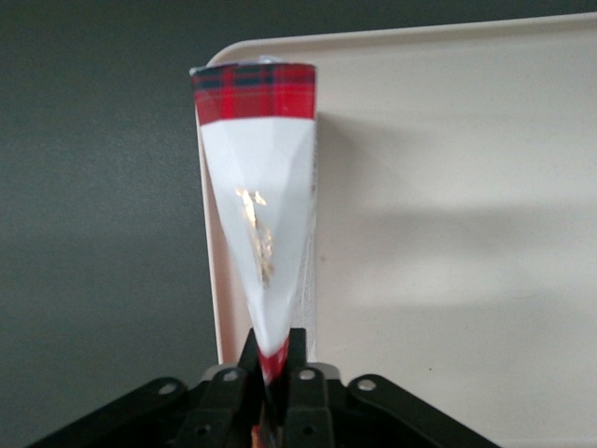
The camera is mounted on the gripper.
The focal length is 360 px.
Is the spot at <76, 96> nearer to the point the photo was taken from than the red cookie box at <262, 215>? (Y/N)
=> N
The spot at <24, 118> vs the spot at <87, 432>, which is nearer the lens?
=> spot at <87, 432>
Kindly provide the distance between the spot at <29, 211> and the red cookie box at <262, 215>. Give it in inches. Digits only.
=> 7.9
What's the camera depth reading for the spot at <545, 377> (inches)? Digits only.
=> 8.9
